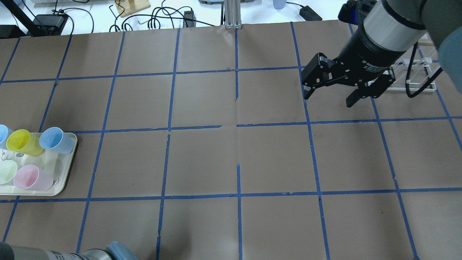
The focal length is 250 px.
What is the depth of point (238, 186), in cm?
79.6
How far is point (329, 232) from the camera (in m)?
0.727
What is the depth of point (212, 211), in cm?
76.8
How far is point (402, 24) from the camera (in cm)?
30.7
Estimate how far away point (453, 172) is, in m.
0.776
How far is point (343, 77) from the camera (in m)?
0.422
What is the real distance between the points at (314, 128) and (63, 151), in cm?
85.9
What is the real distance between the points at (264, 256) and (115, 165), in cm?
55.5
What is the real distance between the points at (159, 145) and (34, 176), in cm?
37.7
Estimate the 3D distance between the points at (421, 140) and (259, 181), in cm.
55.0
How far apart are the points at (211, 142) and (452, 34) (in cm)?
70.4
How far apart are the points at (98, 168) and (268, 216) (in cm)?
57.6
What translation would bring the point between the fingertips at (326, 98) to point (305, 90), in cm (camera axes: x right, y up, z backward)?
-5.1, 1.3, 2.9
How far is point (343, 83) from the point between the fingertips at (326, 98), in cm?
6.7
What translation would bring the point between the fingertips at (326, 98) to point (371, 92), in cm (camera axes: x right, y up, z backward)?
6.7, 0.6, 4.4
